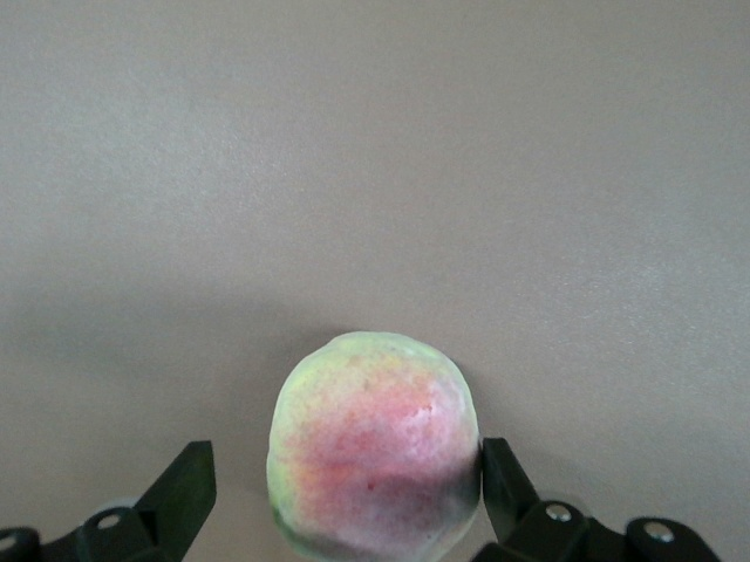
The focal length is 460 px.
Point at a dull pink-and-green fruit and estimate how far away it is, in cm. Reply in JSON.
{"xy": [373, 465], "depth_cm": 13.3}
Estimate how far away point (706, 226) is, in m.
0.183
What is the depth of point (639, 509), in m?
0.178
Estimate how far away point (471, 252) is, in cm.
19.1
